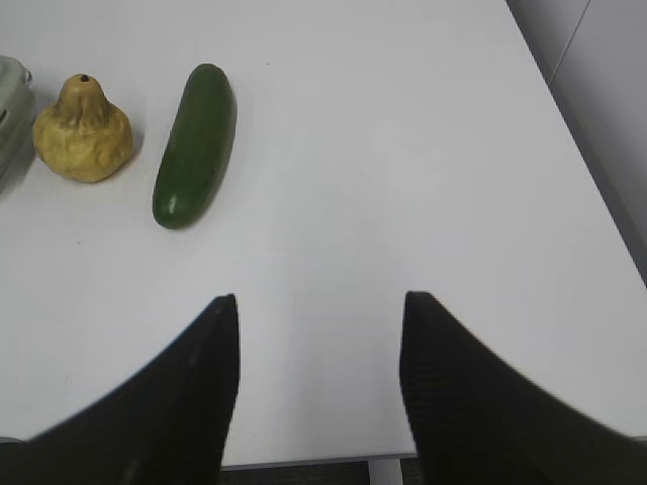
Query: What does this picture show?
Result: Two dark gripper fingers reach over a white table holding a dark green cucumber, a lumpy tan fruit-like object and part of a greenish-grey object at the left edge.
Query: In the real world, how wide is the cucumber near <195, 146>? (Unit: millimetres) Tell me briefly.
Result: About 53mm across.
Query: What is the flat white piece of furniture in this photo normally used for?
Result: It is normally used as a surface for putting things on.
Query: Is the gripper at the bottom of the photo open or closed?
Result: It is open.
